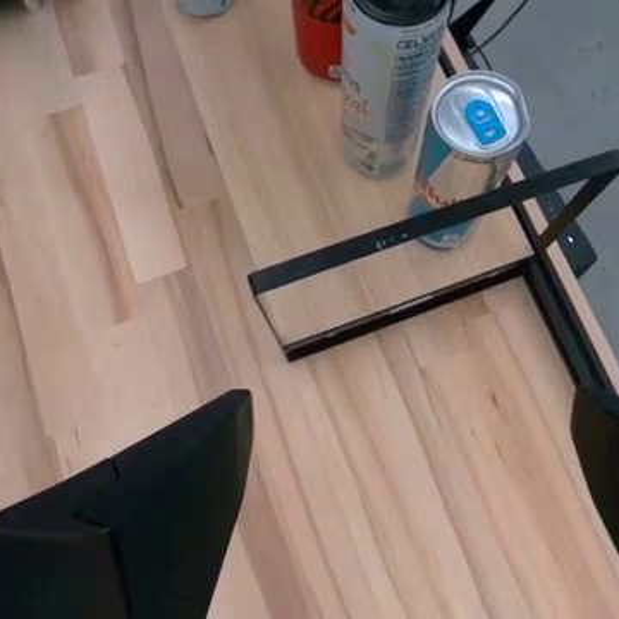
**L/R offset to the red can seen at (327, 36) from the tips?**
3.8 cm left

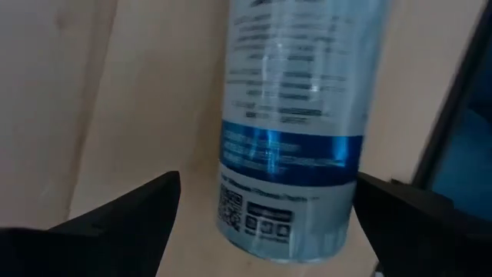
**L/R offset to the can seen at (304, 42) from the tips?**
0.7 cm right

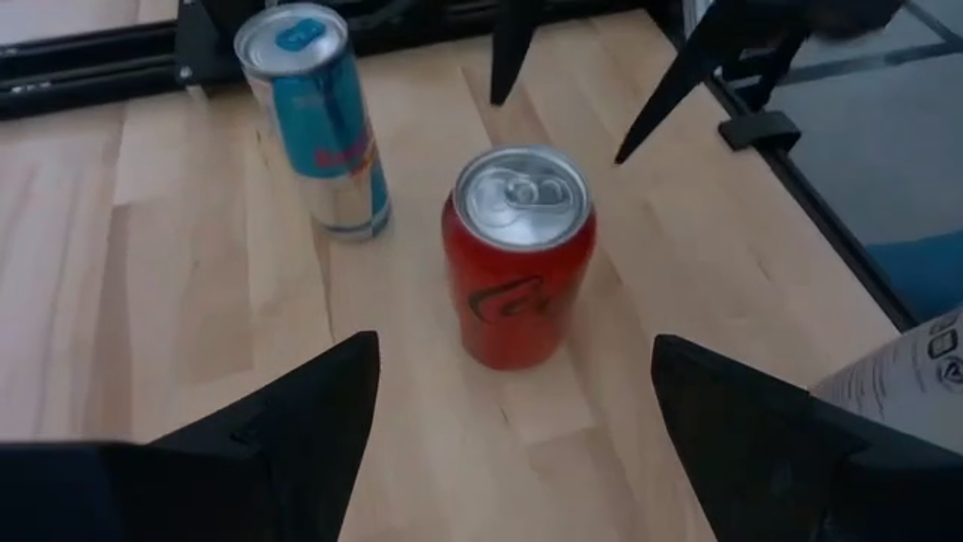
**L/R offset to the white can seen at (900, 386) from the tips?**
13.2 cm right

